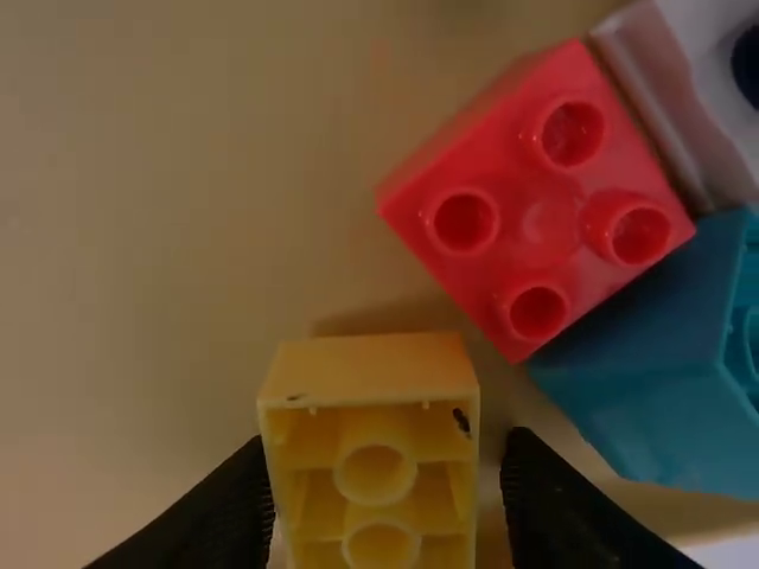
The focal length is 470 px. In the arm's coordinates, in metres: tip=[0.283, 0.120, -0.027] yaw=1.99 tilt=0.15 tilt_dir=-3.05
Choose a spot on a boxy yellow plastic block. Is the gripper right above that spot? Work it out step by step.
Boxy yellow plastic block: at (369, 365)
Going straight down, the gripper lands at: (392, 456)
Gap right in the picture ~ -0.004 m
Gap up in the picture ~ 0.028 m
Picture right, in the arm's axes = (cos(yaw), sin(yaw)) = (cos(1.99), sin(1.99)) = (-0.407, 0.913)
Picture up, in the arm's axes = (-sin(yaw), cos(yaw)) = (-0.913, -0.407)
Move = gap right * picture right + gap up * picture up = -0.004 * (-0.407, 0.913) + 0.028 * (-0.913, -0.407) = (-0.024, -0.015) m
Target = tip + move = (0.283, 0.120) + (-0.024, -0.015) = (0.259, 0.105) m
Length of the move = sqrt((-0.024)**2 + (-0.015)**2) = 0.028 m
Lined up (within 0.02 m)? 0.028 >= 0.02, so no
